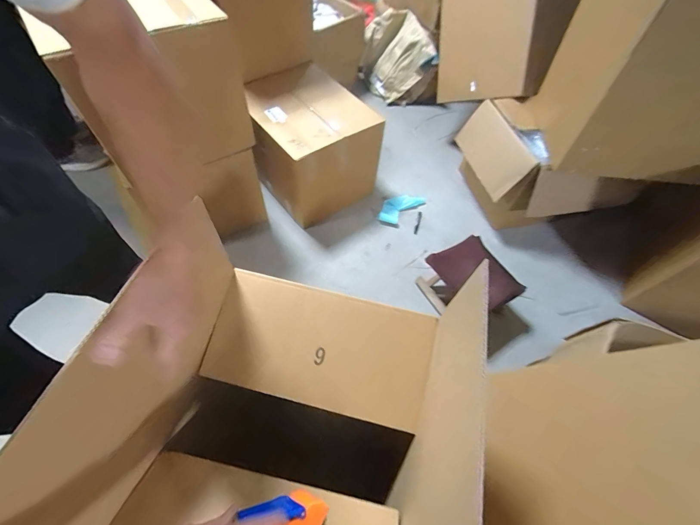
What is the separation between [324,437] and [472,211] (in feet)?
4.706

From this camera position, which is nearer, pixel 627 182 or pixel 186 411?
pixel 186 411

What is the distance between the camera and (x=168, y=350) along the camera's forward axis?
1.235ft

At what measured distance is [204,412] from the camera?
0.587 metres

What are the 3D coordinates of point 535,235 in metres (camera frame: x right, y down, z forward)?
(0.894, -0.130, 1.567)

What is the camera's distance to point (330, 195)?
1.415 metres

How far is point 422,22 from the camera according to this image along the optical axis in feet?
6.752

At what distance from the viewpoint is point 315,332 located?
0.626 m

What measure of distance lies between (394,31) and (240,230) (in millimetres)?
1783

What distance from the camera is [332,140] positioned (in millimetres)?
1263

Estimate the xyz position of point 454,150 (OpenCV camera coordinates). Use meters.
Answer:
(0.599, -0.641, 1.857)

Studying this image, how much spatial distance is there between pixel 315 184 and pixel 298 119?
26.7cm

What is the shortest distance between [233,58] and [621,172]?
1483 millimetres

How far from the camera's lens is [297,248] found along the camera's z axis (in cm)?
146.8

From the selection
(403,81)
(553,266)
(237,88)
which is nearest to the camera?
(237,88)

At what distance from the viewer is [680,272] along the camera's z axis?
1.202 m

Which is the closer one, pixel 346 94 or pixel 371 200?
pixel 346 94

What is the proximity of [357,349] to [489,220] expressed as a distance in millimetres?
1423

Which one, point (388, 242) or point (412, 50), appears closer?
point (388, 242)

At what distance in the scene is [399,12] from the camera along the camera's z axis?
2.142m

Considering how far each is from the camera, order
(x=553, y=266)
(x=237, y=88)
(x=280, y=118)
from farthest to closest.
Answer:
(x=553, y=266) → (x=280, y=118) → (x=237, y=88)

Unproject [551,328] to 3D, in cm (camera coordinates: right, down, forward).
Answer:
(85.5, 27.8, 137.7)

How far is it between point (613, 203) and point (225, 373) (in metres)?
1.605
